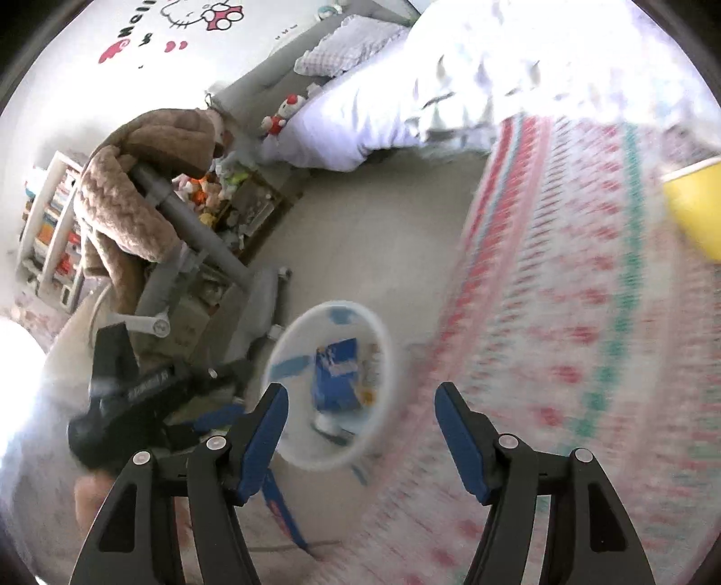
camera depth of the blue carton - 321 millimeters.
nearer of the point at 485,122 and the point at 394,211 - The point at 485,122.
